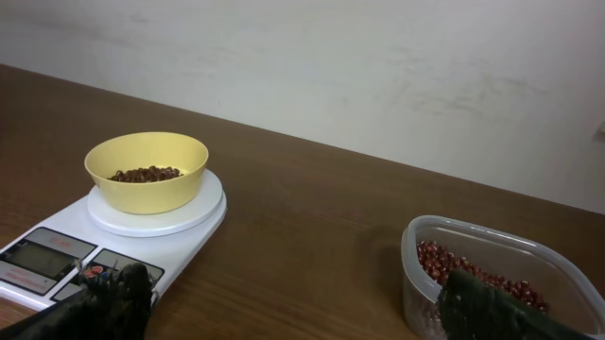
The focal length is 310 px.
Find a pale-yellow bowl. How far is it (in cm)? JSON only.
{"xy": [161, 149], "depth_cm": 37.7}
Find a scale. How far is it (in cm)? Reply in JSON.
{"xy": [101, 235], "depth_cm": 29.8}
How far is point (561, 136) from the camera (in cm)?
51.6
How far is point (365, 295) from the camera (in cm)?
31.4
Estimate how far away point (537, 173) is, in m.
0.552
